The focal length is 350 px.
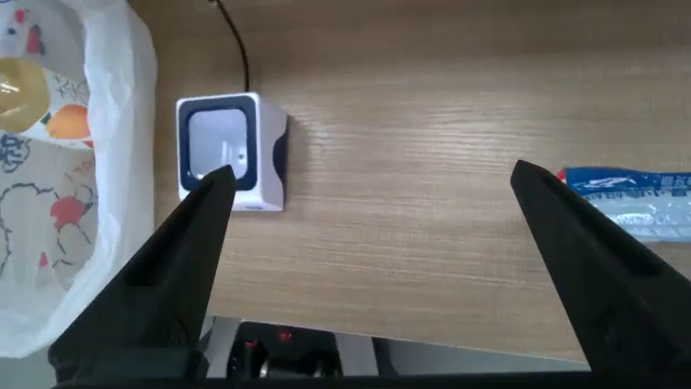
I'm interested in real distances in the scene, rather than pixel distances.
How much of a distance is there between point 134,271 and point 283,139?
0.822 ft

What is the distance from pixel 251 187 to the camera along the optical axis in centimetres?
27.9

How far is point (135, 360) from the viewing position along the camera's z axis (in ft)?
0.197

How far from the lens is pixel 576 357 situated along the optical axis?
0.841 feet

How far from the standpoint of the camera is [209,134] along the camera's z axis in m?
0.291

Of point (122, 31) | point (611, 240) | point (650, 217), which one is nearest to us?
point (611, 240)

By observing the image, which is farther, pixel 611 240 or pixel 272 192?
pixel 272 192

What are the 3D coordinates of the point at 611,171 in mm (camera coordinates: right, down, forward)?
(187, -15, 246)

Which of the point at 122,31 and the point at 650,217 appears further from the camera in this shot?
the point at 122,31

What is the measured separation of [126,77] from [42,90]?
0.233 feet

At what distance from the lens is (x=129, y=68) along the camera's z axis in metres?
0.324

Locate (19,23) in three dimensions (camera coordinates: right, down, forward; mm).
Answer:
(-293, -153, 321)

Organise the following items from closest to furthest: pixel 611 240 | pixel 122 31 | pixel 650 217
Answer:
pixel 611 240, pixel 650 217, pixel 122 31

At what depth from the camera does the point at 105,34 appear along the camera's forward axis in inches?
12.55

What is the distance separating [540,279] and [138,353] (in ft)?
0.902

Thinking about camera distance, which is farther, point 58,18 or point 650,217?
point 58,18

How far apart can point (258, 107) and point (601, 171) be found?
0.257m

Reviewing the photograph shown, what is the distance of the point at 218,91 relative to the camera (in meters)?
0.354

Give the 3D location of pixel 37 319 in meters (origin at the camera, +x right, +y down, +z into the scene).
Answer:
(-0.292, 0.121, 0.336)

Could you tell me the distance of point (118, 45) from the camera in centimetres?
32.2

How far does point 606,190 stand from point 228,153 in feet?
0.916

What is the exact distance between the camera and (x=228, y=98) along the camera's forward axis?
0.287 m

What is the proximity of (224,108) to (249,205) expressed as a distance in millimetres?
82
